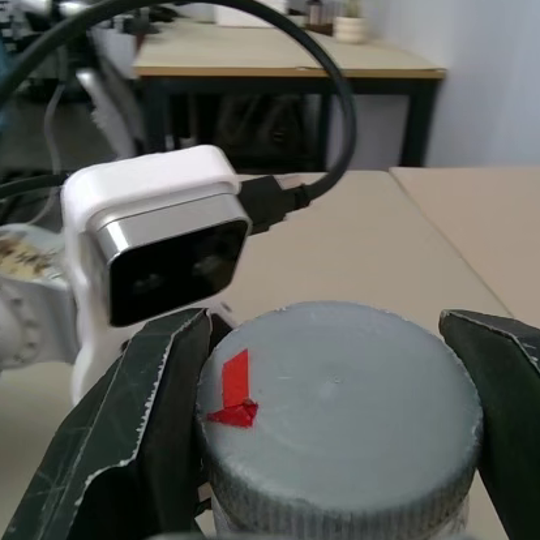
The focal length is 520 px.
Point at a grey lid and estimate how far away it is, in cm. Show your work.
Pixel: (356, 455)
Edges: (200, 427), (480, 427)
Size in the image = 480 − 200 = 280 px
True size ≈ 4.2 cm
Distance from the camera = focal length × true size ÷ size in the image = 520 × 4.2 ÷ 280 = 7.8 cm
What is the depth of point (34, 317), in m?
0.213
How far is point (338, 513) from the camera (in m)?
0.066
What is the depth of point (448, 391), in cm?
8.1
